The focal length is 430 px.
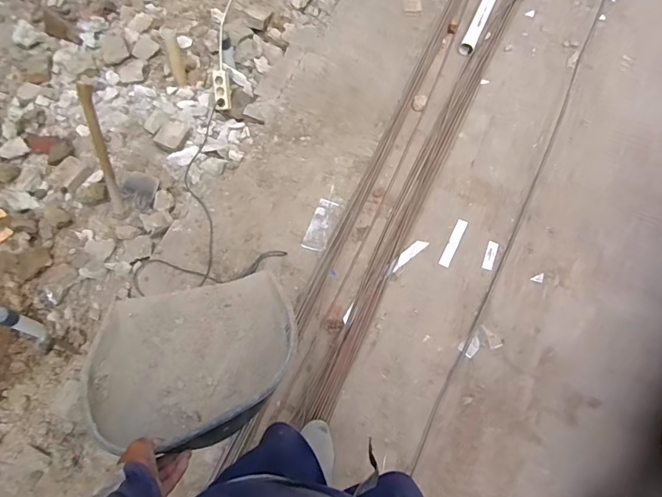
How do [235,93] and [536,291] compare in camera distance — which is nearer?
[536,291]

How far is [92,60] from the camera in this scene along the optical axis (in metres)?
2.087

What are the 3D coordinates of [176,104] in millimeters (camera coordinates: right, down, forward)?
(-691, -646, 1945)

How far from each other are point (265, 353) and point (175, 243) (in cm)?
87.6

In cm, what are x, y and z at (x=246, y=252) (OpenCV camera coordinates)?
(-31.4, 1.7, 161.2)

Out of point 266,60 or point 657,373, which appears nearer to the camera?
point 657,373

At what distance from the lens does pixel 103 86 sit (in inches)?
79.56

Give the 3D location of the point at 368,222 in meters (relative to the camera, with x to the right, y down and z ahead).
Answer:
(0.142, -0.099, 1.658)

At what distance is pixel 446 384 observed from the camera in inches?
56.83

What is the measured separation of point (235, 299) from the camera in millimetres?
1008

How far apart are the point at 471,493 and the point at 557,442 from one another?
33.0 cm

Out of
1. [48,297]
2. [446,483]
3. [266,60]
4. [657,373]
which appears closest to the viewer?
[446,483]

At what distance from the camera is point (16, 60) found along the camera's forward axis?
2.109 m

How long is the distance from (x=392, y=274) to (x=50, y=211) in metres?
1.375

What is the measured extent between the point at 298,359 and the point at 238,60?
1.470m

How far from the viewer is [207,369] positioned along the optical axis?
0.891 meters

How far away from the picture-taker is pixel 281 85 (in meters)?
1.901

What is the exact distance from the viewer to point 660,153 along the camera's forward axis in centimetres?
177.1

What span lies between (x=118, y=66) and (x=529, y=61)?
1.913 meters

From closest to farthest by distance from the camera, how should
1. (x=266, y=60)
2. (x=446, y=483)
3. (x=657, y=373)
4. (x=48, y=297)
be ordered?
(x=446, y=483)
(x=657, y=373)
(x=48, y=297)
(x=266, y=60)

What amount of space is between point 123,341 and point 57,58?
6.245 ft

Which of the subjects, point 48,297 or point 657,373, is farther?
point 48,297

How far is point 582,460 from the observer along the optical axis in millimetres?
1351
